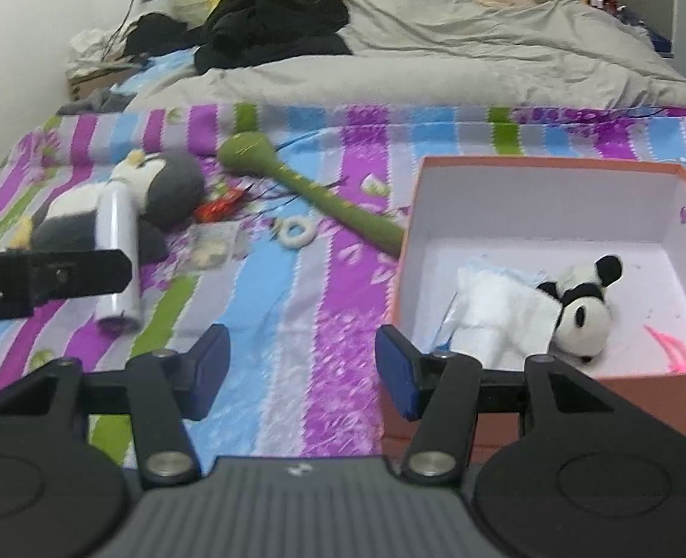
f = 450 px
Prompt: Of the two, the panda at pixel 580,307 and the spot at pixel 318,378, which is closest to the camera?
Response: The panda at pixel 580,307 is nearer the lens.

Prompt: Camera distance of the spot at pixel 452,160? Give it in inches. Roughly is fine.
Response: Roughly 19 inches from the viewpoint.

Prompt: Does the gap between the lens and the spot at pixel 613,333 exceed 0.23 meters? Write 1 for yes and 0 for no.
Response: 1

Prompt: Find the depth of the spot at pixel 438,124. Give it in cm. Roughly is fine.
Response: I'd say 71 centimeters.

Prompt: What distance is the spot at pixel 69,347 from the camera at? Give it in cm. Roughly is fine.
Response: Maybe 48 centimeters.

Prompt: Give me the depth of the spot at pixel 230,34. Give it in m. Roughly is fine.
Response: 1.05 meters.

